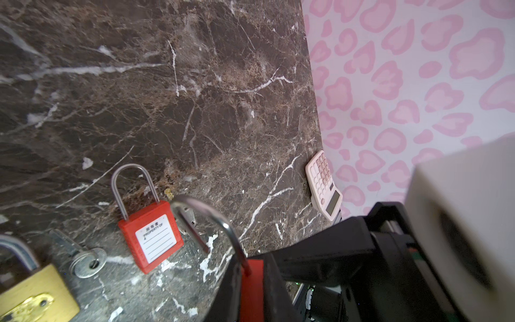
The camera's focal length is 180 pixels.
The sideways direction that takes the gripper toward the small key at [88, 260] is left.
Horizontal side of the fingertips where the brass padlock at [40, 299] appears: left
